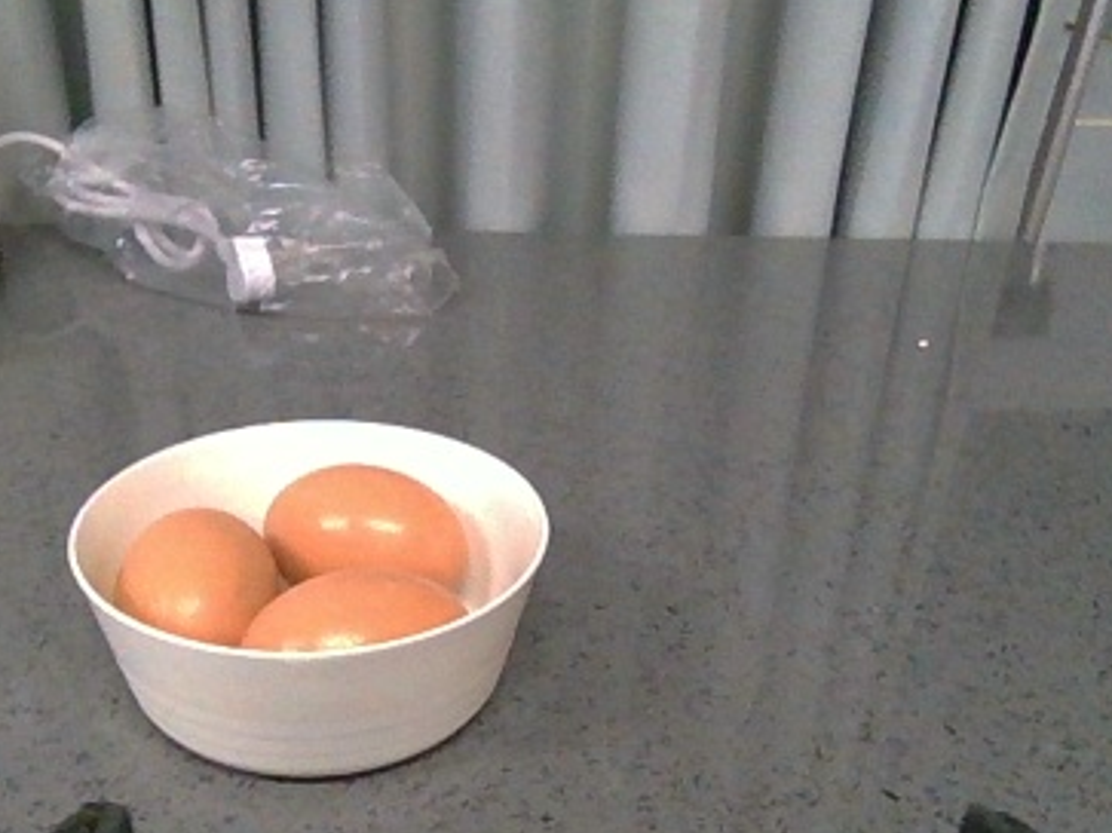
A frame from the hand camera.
Prompt: If the photo were mistakenly rotated 180 degrees and then flipped top-to-bottom, which side of centre would the top egg at (353, 516) be on, right or left?
Response: right

Prompt: Cropping away the half of the image with the white bowl at (301, 715), which half would be kept, right or left?
Response: right

Prompt: Suppose the white bowl at (301, 715) gets bumped rightward in the photo. Does that move it toward the centre?
Response: yes

Prompt: After flipping this image so top swaps with bottom, is the plastic bag at (212, 225) on the right or left?
Response: left

